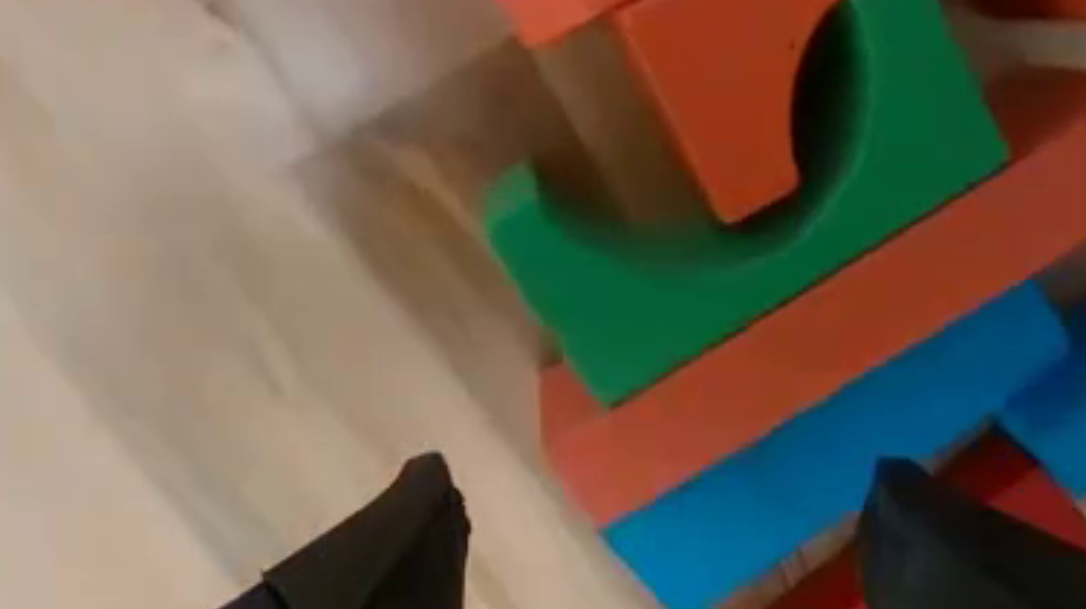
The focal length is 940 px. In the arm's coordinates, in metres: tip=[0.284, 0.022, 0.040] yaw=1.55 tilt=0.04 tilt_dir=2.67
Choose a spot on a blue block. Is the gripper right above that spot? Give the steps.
Blue block: at (709, 538)
Going straight down, the gripper lands at: (648, 458)
Error right in the image ~ 0.011 m
Error up in the image ~ -0.019 m
Image right, in the arm's axes = (cos(yaw), sin(yaw)) = (cos(1.55), sin(1.55)) = (0.021, 1.000)
Image up, in the arm's axes = (-sin(yaw), cos(yaw)) = (-1.000, 0.021)
Move = error right * image right + error up * image up = 0.011 * (0.021, 1.000) + (-0.019) * (-1.000, 0.021) = (0.019, 0.011) m
Goal = tip + move = (0.284, 0.022) + (0.019, 0.011) = (0.303, 0.033) m
Length of the move = sqrt(0.019**2 + 0.011**2) = 0.022 m
Lined up (within 0.02 m)? 0.022 >= 0.02, so no
